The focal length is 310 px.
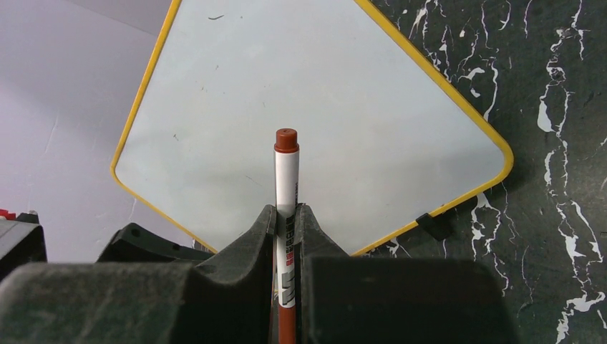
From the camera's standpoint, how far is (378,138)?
0.821 feet

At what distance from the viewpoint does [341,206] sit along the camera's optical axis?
0.306 meters

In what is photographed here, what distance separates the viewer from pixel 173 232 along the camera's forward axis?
82.1 centimetres

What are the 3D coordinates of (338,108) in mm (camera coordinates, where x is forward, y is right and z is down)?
(245, 27, -52)

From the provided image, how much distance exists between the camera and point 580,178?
0.740 ft

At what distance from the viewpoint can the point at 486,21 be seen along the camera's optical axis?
29.5cm

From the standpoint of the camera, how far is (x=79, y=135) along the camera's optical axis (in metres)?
0.711

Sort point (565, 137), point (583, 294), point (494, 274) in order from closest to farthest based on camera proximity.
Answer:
1. point (583, 294)
2. point (565, 137)
3. point (494, 274)

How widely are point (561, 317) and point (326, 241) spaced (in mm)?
234

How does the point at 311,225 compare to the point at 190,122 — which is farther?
the point at 190,122

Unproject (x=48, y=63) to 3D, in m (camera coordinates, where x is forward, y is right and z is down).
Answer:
(0.685, -0.571, -0.249)

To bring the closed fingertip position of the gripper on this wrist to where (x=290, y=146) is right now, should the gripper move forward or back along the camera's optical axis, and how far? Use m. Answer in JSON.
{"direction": "back", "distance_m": 0.024}

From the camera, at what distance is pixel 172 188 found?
36.4cm

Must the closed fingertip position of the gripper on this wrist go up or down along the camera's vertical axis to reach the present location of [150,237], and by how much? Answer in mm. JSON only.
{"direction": "down", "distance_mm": 31}

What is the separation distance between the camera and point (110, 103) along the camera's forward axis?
757mm

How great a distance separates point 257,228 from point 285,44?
0.536ft

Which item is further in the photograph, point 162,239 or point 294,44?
point 162,239

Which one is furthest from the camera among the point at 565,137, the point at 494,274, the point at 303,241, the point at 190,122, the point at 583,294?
the point at 190,122

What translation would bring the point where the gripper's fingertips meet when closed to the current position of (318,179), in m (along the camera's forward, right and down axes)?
(0.144, 0.021, -0.014)

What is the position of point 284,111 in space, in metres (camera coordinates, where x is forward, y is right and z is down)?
(0.259, -0.016, -0.053)

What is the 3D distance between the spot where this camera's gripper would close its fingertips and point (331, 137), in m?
0.127

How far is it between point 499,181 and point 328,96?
15.0 centimetres

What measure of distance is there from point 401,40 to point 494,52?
0.142 meters

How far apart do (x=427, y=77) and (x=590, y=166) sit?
137mm

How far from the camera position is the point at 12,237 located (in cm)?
16.5

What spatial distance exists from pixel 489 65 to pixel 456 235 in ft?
0.530

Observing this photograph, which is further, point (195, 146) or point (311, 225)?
point (195, 146)
